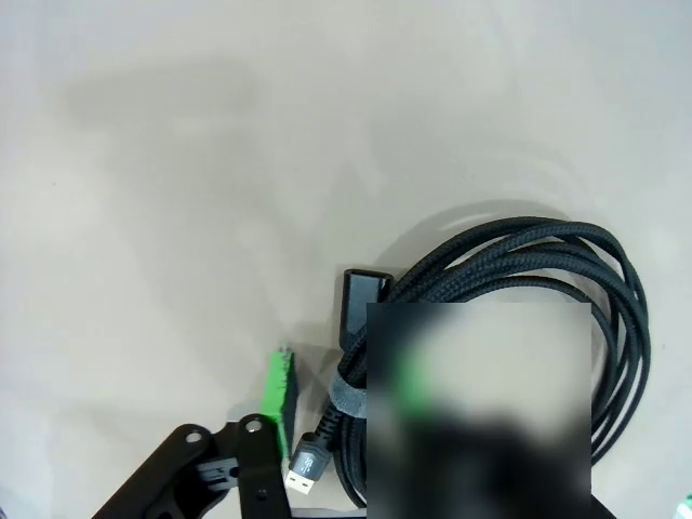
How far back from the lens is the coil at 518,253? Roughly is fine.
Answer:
Roughly 129 mm from the viewpoint.
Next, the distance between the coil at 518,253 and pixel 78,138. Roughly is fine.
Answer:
Best guess: 178 mm.
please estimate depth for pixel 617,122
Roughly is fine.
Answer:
I'd say 132 mm.
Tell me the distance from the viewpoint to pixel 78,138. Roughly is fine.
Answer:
Pixel 78,138 sits about 129 mm away.
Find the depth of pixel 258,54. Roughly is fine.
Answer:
The camera is 125 mm from pixel 258,54.
